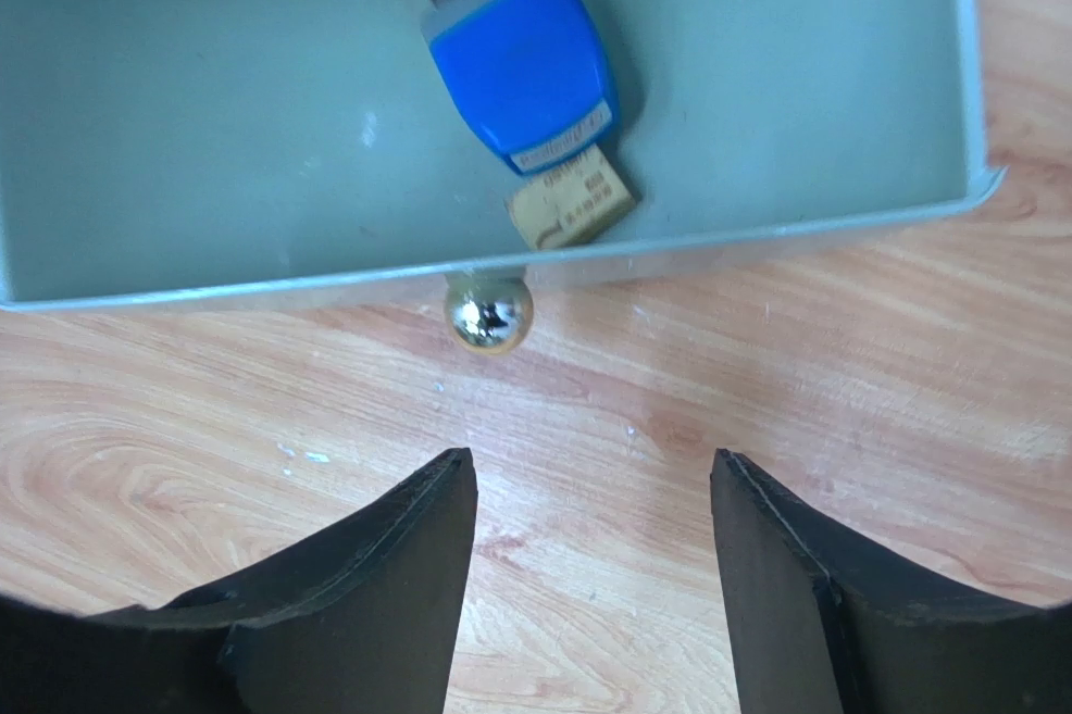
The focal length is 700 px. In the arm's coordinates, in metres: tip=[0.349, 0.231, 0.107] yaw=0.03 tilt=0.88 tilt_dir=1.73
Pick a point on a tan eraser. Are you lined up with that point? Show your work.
Tan eraser: at (575, 199)
Spot straight below the gripper: (633, 436)
Offset right in the picture ≈ -0.012 m
Offset up in the picture ≈ 0.069 m
Picture right, in the arm's axes = (cos(yaw), sin(yaw)) = (cos(0.03), sin(0.03)) = (1.000, 0.030)
Picture up, in the arm's axes = (-sin(yaw), cos(yaw)) = (-0.030, 1.000)
Move = offset right × picture right + offset up × picture up = -0.012 × (1.000, 0.030) + 0.069 × (-0.030, 1.000) = (-0.014, 0.069) m
New position = tip + move = (0.349, 0.231) + (-0.014, 0.069) = (0.335, 0.300) m
Distance to move = √((-0.014)² + 0.069²) = 0.070 m
Lined up (within 0.02 m)? 0.070 ≥ 0.02, so no
